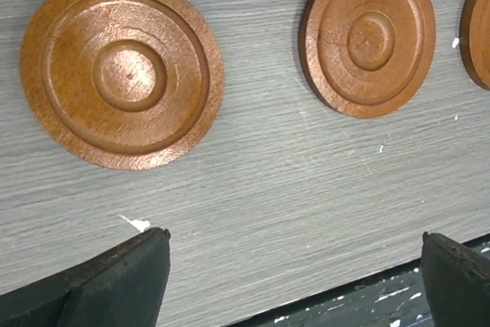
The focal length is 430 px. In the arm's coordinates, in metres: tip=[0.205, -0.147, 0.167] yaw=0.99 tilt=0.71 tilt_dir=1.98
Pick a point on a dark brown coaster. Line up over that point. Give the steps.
Dark brown coaster: pixel (367, 67)
Going straight down, the gripper lands at: (196, 150)
Gap right in the picture ≈ 0.126 m
Gap up in the picture ≈ 0.052 m
Picture right, in the arm's axes = (cos(yaw), sin(yaw)) = (cos(0.99), sin(0.99)) = (0.549, 0.836)
Picture up, in the arm's axes = (-sin(yaw), cos(yaw)) = (-0.836, 0.549)
Move = gap right × picture right + gap up × picture up = 0.126 × (0.549, 0.836) + 0.052 × (-0.836, 0.549) = (0.026, 0.134) m
Goal = tip + move = (0.205, -0.147) + (0.026, 0.134) = (0.231, -0.013) m
Length of the move = √(0.026² + 0.134²) = 0.136 m
Lined up before the move (within 0.02 m)? 0.136 ≥ 0.02, so no
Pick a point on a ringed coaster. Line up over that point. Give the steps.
Ringed coaster: pixel (124, 80)
Going straight down, the gripper lands at: (196, 150)
Gap right in the picture ≈ -0.040 m
Gap up in the picture ≈ 0.047 m
Picture right, in the arm's axes = (cos(yaw), sin(yaw)) = (cos(0.99), sin(0.99)) = (0.549, 0.836)
Picture up, in the arm's axes = (-sin(yaw), cos(yaw)) = (-0.836, 0.549)
Move = gap right × picture right + gap up × picture up = -0.040 × (0.549, 0.836) + 0.047 × (-0.836, 0.549) = (-0.061, -0.008) m
Goal = tip + move = (0.205, -0.147) + (-0.061, -0.008) = (0.144, -0.155) m
Length of the move = √((-0.061)² + (-0.008)²) = 0.062 m
Lined up before the move (within 0.02 m)? 0.062 ≥ 0.02, so no
